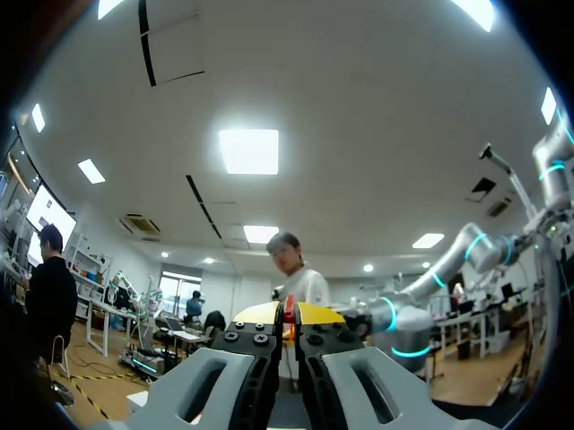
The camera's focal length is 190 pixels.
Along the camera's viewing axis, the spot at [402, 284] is 458 cm out.
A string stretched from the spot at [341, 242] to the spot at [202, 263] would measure 355 cm.
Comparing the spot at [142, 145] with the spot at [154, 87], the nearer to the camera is the spot at [154, 87].
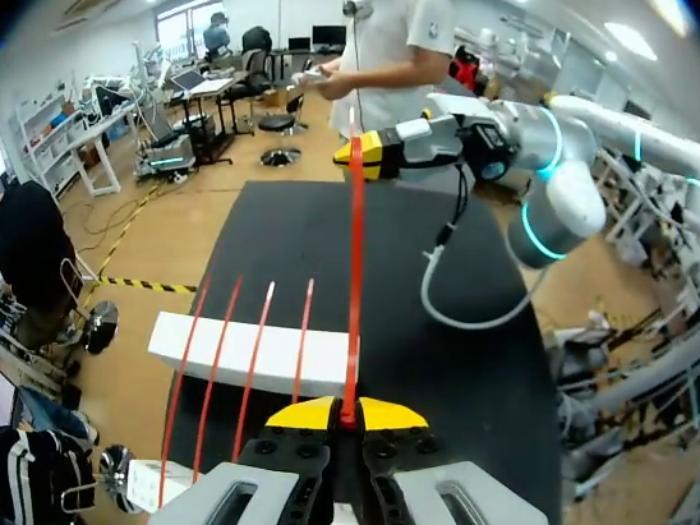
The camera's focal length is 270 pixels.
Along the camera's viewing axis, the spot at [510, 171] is 197 cm out.
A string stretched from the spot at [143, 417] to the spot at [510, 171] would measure 305 cm.
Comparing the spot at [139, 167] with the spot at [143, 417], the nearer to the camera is the spot at [143, 417].
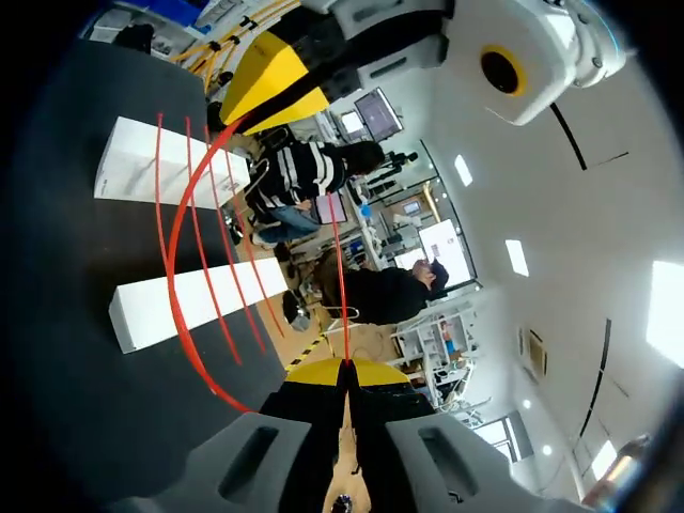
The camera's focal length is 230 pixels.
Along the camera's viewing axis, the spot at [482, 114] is 212 cm out.
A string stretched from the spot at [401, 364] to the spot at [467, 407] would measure 205 cm.
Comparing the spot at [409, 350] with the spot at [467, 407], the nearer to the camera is the spot at [467, 407].
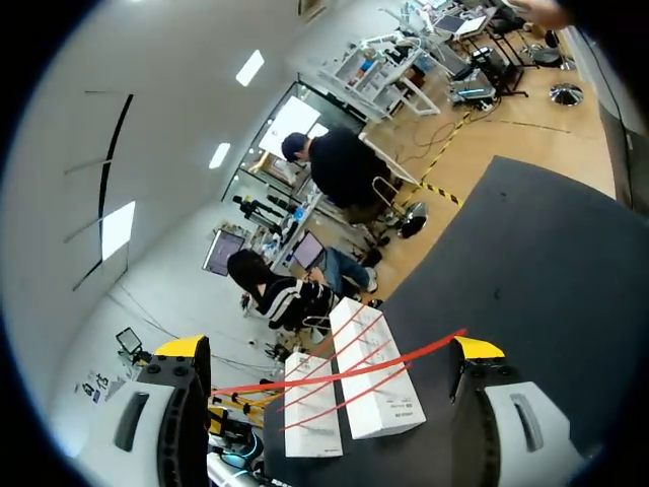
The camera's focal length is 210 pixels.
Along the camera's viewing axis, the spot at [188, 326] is 226 cm out.
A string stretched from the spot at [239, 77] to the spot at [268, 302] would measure 332 cm.
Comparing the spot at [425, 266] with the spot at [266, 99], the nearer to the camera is the spot at [425, 266].
